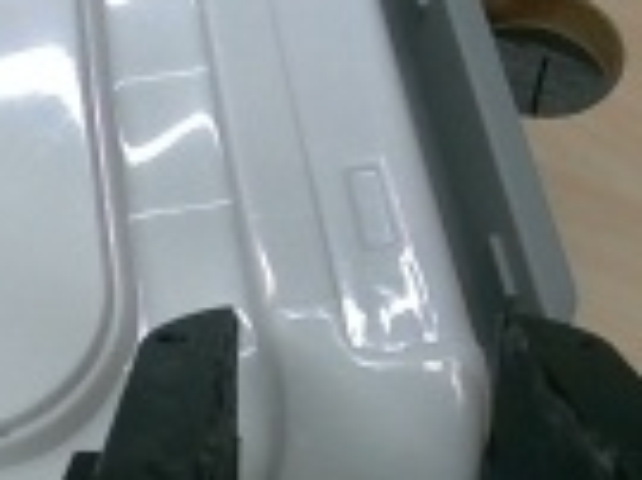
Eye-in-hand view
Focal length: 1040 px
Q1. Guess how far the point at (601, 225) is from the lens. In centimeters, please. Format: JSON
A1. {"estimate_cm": 28}

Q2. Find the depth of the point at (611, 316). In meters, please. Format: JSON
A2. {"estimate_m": 0.26}

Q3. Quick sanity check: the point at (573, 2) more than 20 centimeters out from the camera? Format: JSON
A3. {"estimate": true}

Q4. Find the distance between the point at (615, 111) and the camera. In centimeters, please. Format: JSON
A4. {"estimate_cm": 30}

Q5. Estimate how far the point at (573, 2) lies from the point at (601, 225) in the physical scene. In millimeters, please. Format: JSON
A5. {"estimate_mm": 80}

